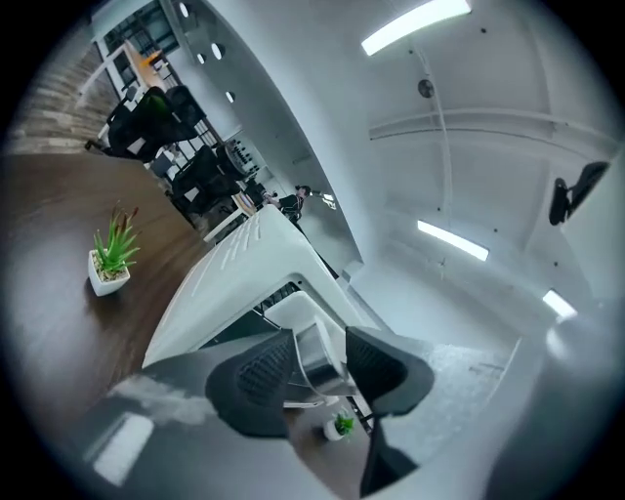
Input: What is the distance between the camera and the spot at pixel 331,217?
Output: About 5.12 m from the camera.
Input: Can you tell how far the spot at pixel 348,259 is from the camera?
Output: It's roughly 4.03 m from the lens.
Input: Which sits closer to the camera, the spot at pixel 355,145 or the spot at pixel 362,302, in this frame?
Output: The spot at pixel 355,145, by the look of it.
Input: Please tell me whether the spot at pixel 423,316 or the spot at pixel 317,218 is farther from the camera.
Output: It's the spot at pixel 317,218.
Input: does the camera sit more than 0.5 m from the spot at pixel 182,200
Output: Yes
